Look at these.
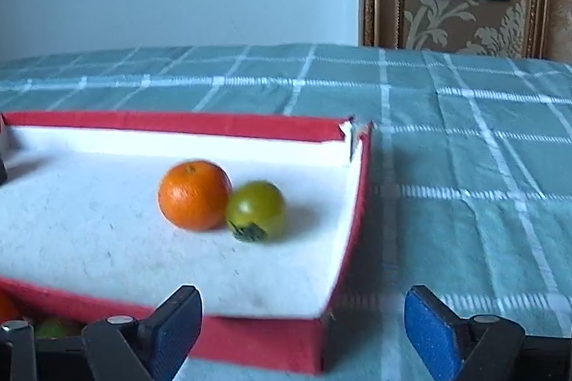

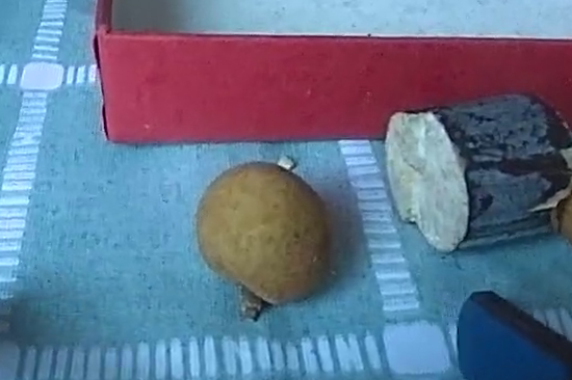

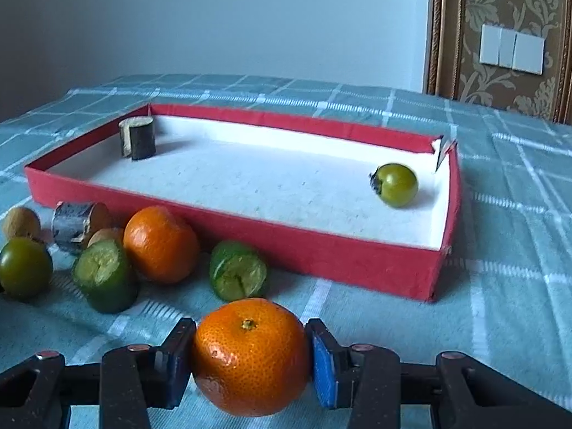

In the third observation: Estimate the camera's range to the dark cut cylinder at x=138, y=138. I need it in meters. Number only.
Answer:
0.367
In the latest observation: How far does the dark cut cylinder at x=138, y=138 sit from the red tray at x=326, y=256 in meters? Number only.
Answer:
0.229
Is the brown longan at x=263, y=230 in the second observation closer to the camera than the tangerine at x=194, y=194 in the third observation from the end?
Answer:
yep
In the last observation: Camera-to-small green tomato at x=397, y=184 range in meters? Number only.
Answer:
0.278
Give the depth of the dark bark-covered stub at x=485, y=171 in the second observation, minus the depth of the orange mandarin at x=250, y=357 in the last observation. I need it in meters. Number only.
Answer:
0.042
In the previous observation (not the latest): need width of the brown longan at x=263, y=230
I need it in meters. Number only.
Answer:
0.026
